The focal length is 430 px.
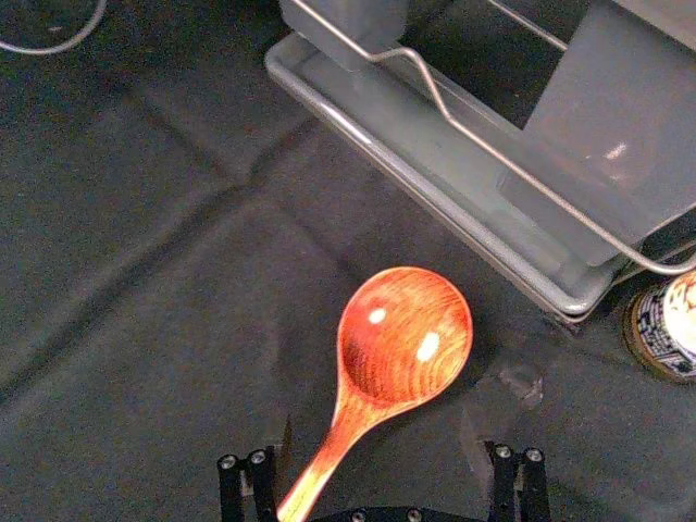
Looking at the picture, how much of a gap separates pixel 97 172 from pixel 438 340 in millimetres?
228

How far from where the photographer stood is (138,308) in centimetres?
23.9

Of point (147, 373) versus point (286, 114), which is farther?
point (286, 114)

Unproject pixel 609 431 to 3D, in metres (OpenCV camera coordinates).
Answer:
(0.127, 0.082, 0.205)

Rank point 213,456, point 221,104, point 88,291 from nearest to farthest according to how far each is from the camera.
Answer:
point 213,456
point 88,291
point 221,104

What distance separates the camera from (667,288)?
0.607 ft

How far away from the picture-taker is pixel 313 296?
0.234 meters

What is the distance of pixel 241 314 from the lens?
0.234m

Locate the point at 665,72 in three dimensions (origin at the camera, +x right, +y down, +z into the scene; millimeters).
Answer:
(80, -48, 107)

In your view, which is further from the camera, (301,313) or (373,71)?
(373,71)

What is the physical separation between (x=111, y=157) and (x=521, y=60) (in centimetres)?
26.8

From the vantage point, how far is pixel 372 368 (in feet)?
0.669

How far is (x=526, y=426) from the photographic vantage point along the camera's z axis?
209 millimetres

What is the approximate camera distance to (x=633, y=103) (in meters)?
0.119

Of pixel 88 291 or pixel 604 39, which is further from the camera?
pixel 88 291

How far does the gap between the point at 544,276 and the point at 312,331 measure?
12.1 centimetres

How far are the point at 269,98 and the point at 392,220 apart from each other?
0.114 metres

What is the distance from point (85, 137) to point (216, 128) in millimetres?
86

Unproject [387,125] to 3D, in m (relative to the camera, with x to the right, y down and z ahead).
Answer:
(0.024, -0.080, 0.250)

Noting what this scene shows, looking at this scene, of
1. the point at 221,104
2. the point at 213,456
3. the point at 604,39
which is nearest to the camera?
the point at 604,39

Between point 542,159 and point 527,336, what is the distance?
9.8cm

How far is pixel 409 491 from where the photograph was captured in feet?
0.674

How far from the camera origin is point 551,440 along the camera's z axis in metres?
0.206
